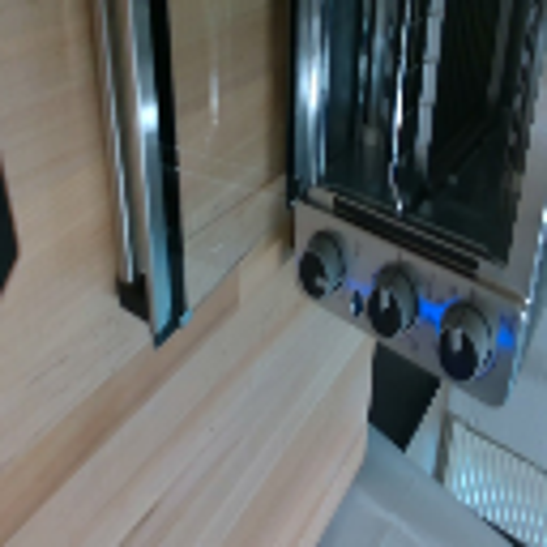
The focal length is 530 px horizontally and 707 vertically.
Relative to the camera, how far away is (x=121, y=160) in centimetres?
30.9

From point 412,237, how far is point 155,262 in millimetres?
200

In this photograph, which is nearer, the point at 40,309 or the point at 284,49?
the point at 40,309

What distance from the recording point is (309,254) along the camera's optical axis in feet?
1.455

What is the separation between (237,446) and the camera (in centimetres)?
52.3

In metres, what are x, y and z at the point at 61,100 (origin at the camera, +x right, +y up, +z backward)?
(-0.113, 0.068, -0.283)

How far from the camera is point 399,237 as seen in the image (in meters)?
0.417

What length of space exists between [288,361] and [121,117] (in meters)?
0.326

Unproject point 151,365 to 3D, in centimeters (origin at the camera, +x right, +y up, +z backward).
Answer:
(-9.0, -5.1, -38.8)

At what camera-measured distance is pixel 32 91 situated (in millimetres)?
269

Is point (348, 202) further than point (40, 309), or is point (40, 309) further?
point (348, 202)

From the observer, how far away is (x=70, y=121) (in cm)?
29.0

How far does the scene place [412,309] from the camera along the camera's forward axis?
1.364ft

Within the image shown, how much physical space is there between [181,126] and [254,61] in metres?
0.083

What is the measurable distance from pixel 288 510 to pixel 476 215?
0.383 m

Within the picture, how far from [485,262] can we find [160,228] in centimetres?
23.0

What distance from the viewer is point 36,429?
316mm

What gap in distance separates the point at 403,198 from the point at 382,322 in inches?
3.07

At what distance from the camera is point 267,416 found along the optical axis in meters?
0.563

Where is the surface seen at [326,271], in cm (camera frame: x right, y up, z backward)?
(4.4, 0.0, -43.8)
